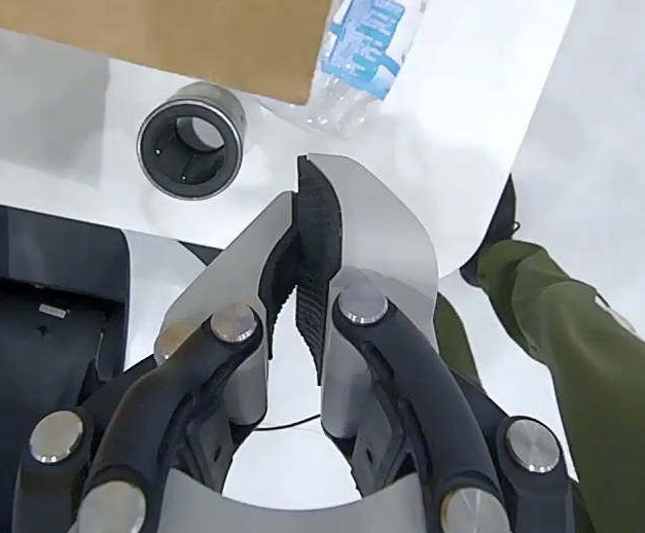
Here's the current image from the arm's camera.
Operator: Less than 14 cm between the lens and pixel (119, 67)? Reply YES or NO.
Robot: NO.
Operator: Distance, pixel (167, 455) to pixel (390, 386)? Use cm. Use a full sentence.
Robot: A string stretched from pixel (167, 455) to pixel (390, 386) would measure 3.4 cm.
Operator: Which of the two, pixel (630, 492) or pixel (167, 455), is further from the camera? Use a full sentence.
Robot: Measured from the camera, the farther of pixel (630, 492) and pixel (167, 455) is pixel (630, 492).
Operator: Does pixel (242, 187) appear deeper in the image than pixel (390, 386)? Reply YES or NO.
Robot: YES.
Operator: Relative to the camera, is pixel (38, 129) nearer than pixel (230, 160)? Reply YES or NO.
Robot: NO.
